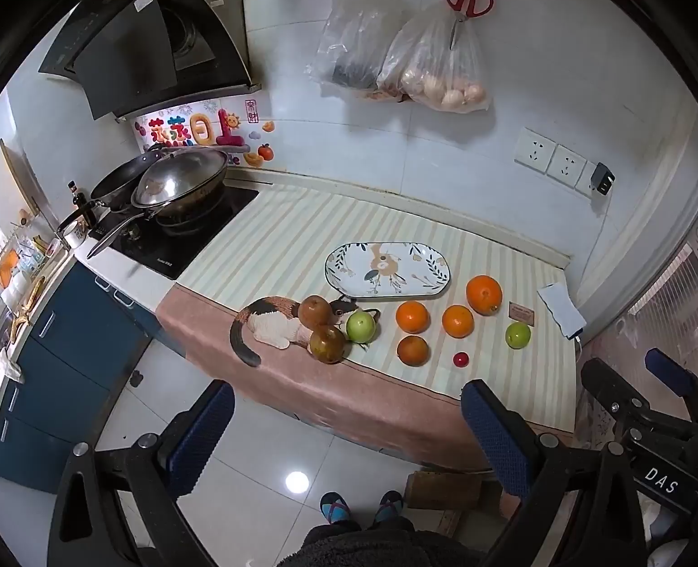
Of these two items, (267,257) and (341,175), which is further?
(341,175)

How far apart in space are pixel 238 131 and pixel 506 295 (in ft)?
3.04

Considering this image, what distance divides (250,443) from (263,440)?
2.58 inches

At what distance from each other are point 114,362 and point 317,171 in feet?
4.57

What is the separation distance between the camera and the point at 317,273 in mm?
624

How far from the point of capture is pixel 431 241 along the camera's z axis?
2.299ft

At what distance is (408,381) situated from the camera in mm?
467

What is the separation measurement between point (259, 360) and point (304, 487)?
839 millimetres

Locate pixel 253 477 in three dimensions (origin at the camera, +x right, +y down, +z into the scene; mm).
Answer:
(-416, 839, 936)

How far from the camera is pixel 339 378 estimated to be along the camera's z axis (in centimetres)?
47.0

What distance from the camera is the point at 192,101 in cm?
60.2

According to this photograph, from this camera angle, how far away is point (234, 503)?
2.761 ft

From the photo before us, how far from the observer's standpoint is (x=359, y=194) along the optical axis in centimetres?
79.3

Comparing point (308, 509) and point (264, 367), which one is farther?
point (308, 509)

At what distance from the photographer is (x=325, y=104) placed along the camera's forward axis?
24.21 inches

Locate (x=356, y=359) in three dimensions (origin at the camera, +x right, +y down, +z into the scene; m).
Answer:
(0.014, 0.140, 0.495)

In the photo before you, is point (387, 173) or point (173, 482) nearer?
point (173, 482)

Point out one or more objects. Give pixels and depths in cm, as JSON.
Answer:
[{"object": "cat figurine", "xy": [272, 326], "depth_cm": 53.7}, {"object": "empty oval floral plate", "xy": [386, 268], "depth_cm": 62.8}]
